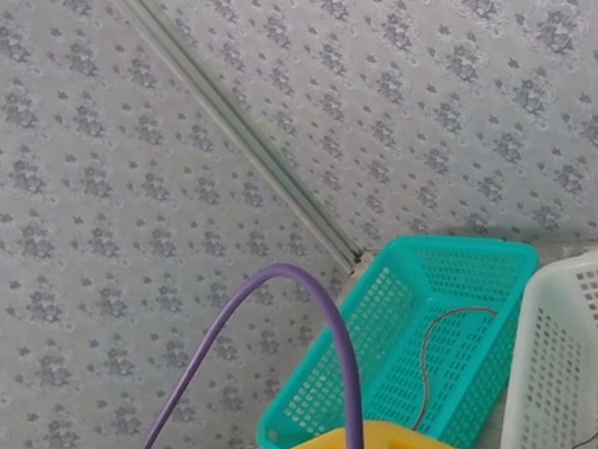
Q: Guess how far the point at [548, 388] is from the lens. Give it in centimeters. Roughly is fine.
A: roughly 51 cm
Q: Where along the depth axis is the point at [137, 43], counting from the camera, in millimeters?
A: roughly 864 mm
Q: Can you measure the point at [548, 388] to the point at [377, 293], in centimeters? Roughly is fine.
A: roughly 31 cm
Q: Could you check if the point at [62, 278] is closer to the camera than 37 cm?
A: no
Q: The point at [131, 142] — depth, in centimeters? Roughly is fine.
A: roughly 85 cm
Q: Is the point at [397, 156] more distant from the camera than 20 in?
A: yes
